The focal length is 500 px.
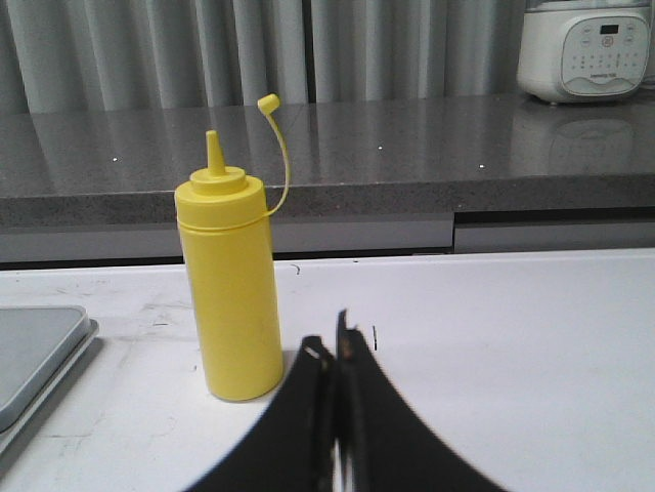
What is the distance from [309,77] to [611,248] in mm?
778

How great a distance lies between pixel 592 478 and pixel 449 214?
0.33 meters

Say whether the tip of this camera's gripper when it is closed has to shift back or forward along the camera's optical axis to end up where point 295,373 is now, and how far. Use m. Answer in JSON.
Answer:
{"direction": "back", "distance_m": 0.023}

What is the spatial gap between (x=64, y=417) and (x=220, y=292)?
161 mm

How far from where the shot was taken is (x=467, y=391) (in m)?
0.39

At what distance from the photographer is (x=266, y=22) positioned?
1.13 metres

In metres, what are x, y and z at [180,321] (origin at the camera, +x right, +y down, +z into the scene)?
(-0.142, 0.086, 0.500)

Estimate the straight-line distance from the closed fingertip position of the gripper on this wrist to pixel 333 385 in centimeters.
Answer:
2.7

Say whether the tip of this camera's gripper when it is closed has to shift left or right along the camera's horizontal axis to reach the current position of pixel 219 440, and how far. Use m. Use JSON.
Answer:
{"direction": "left", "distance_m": 0.076}

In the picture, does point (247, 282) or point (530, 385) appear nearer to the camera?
point (247, 282)

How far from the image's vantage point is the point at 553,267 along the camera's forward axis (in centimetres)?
56.0

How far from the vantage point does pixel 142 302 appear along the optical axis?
538mm

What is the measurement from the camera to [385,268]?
579mm

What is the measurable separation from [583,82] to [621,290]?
0.53 metres

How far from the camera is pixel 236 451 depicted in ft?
0.23

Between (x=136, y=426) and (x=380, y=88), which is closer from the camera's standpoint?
(x=136, y=426)

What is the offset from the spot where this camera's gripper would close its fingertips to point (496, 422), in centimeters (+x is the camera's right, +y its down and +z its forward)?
(11.7, 9.9, 23.7)

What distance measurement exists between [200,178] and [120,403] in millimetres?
192

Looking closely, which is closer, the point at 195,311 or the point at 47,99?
the point at 195,311

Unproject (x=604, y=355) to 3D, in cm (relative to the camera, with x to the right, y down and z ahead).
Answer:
(22.8, 9.9, 41.5)

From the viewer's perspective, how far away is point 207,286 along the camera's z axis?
34.9 cm

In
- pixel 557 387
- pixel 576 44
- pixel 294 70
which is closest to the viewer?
pixel 557 387

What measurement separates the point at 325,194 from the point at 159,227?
0.674 ft

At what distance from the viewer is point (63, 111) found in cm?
118.1

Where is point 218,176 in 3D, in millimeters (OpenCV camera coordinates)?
(-72, -39, 342)

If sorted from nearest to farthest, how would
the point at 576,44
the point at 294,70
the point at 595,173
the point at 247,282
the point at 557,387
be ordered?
the point at 247,282
the point at 557,387
the point at 595,173
the point at 576,44
the point at 294,70

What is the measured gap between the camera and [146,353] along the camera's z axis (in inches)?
17.87
